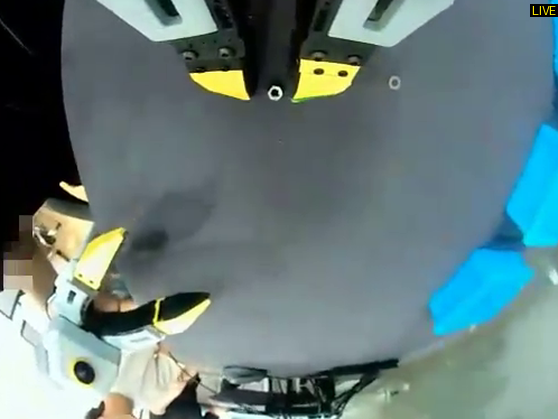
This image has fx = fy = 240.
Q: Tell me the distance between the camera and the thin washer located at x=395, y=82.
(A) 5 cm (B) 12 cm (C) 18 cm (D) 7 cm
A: (B) 12 cm
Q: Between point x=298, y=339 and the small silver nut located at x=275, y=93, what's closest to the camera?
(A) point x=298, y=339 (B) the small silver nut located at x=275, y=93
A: (B) the small silver nut located at x=275, y=93
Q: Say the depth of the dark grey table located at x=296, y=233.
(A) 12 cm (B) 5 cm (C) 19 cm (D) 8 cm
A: (C) 19 cm
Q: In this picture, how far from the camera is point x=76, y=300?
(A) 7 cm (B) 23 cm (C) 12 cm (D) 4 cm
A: (C) 12 cm
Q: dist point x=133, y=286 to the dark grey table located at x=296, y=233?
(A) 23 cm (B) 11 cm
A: (A) 23 cm
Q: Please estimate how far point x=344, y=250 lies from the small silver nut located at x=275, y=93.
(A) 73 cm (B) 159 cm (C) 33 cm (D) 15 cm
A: (D) 15 cm
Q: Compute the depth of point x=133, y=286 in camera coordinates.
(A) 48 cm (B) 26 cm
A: (B) 26 cm
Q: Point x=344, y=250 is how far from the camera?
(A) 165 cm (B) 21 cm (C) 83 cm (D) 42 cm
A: (B) 21 cm
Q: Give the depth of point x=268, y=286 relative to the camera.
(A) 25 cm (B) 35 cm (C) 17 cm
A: (A) 25 cm
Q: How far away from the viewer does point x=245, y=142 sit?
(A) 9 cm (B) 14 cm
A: (B) 14 cm
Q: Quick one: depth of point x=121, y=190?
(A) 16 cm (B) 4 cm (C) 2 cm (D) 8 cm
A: (A) 16 cm
